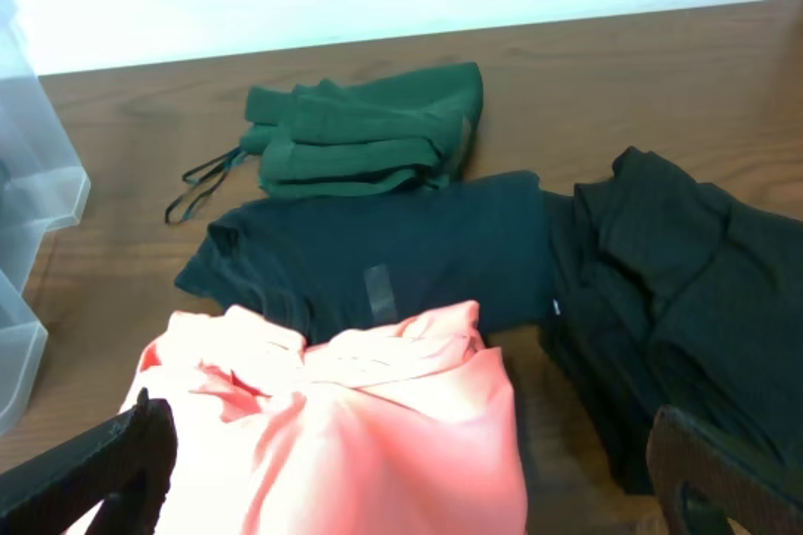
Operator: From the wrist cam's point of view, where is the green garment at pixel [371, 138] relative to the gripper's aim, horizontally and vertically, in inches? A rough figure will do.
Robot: left: 1 inch and up: 1 inch
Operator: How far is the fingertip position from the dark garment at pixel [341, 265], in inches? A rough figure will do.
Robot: 7 inches
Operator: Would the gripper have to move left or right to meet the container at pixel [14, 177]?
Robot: left
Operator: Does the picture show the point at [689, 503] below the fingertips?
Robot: yes
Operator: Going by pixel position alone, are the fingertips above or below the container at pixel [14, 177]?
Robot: below
